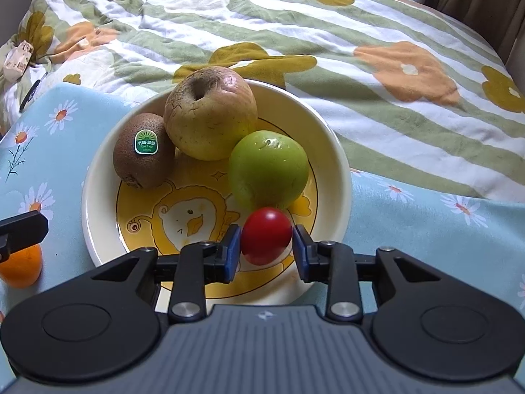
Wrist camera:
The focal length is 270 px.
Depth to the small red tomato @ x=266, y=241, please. 5.0 inches
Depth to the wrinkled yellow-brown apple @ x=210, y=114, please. 6.8 inches
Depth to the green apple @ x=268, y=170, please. 6.5 inches
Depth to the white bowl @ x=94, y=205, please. 6.8 inches
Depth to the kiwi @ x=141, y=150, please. 7.2 inches
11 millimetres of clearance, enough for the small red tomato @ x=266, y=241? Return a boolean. False
